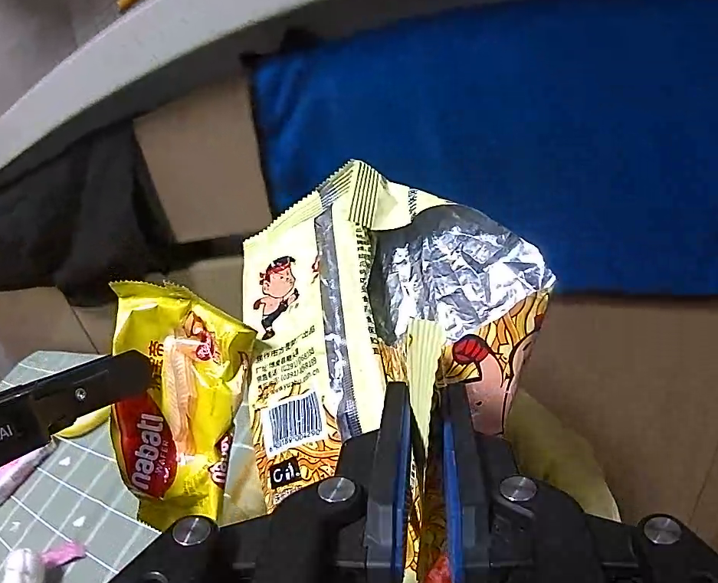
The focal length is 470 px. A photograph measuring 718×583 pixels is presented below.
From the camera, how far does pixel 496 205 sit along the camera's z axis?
29.9 centimetres

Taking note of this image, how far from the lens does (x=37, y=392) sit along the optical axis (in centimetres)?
12.9

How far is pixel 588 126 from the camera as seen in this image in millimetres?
248

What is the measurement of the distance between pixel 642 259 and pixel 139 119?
1.403 ft

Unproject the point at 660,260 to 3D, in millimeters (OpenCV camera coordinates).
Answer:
(205, -20, 275)

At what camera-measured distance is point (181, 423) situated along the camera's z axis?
0.622ft

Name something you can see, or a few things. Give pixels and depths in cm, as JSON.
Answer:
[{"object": "torn pale-yellow noodle packet", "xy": [351, 337], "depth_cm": 14.9}]

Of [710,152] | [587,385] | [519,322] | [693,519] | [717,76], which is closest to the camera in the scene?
[519,322]

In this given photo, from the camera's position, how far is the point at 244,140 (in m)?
0.351

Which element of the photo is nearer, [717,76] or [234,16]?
[717,76]

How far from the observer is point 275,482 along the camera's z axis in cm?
15.1

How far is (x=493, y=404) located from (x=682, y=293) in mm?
245

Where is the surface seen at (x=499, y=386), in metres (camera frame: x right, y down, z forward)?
(0.040, 0.028, 0.131)

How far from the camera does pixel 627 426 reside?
0.372 metres

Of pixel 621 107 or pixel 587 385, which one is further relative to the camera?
pixel 587 385

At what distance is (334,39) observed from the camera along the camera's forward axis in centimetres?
28.3

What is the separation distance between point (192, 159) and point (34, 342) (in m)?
0.639

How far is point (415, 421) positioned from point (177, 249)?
0.399 m
